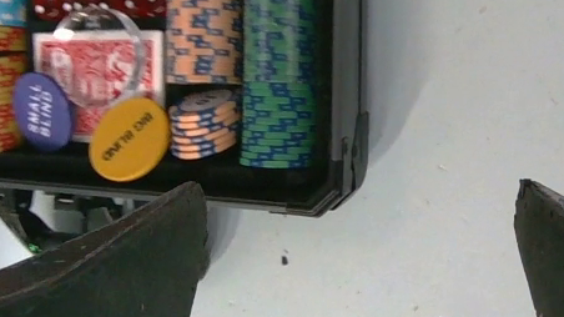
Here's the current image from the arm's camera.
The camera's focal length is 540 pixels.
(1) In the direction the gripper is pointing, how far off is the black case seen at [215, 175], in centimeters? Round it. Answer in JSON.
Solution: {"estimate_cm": 7}
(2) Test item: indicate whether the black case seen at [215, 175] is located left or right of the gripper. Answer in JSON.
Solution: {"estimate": "left"}
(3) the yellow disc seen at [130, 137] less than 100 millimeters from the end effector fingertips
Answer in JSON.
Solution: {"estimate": false}
